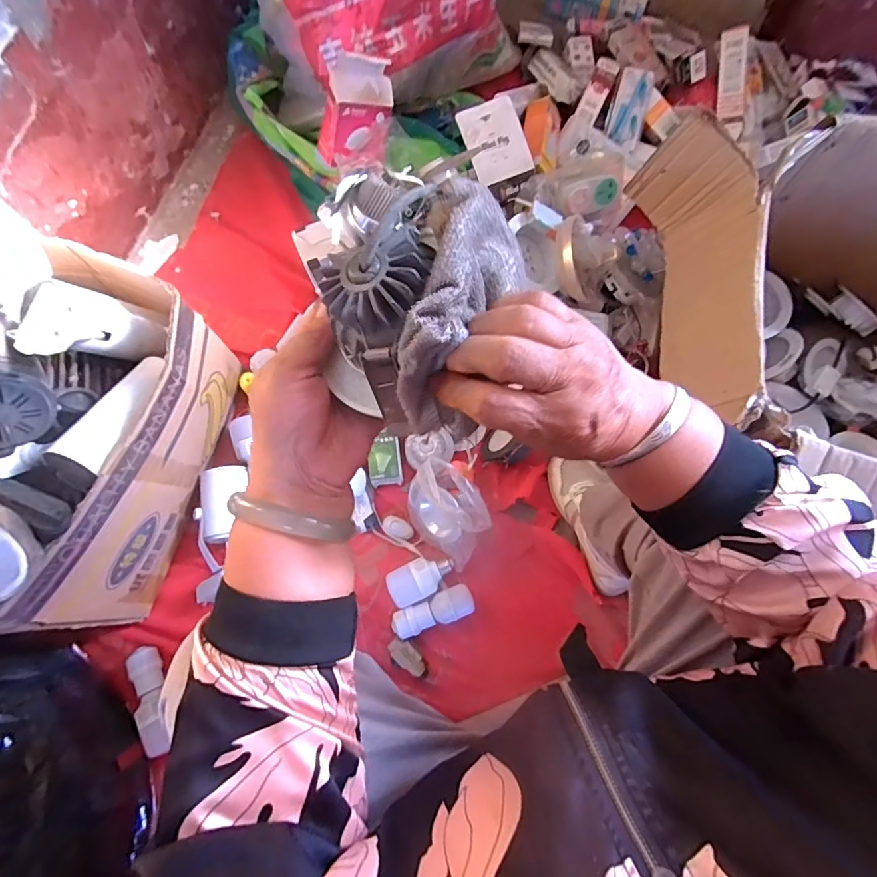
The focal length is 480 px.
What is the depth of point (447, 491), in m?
0.70
